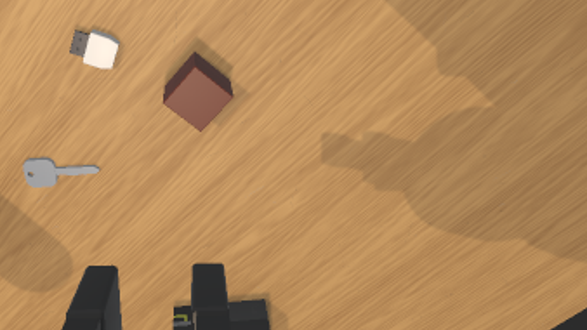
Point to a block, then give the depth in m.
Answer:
[197, 92], 0.291 m

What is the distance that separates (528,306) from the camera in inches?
18.20

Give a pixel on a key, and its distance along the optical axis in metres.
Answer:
(51, 172), 0.325 metres

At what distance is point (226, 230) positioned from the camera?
377 mm

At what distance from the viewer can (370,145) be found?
0.362m

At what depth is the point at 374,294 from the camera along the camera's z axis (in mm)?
430

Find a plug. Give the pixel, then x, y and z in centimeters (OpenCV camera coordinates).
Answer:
(94,47), at (-11.6, -6.9, 28.7)

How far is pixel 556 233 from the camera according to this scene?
1.403 ft
